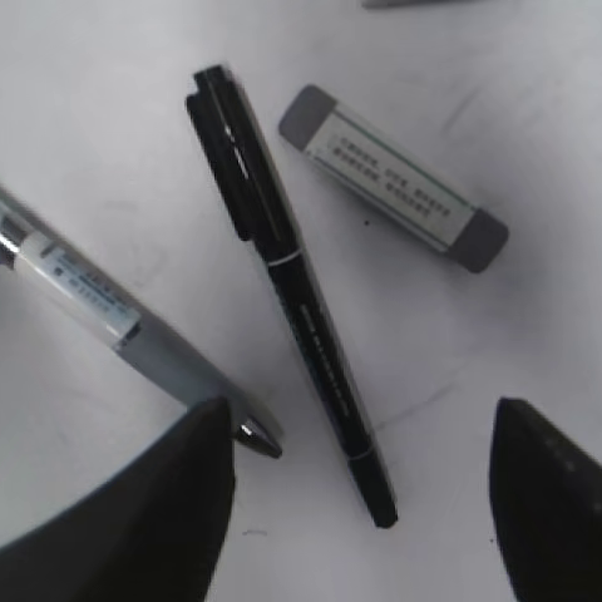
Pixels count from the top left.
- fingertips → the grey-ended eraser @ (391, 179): 7 cm
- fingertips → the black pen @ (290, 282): 5 cm
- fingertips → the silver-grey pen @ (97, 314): 8 cm
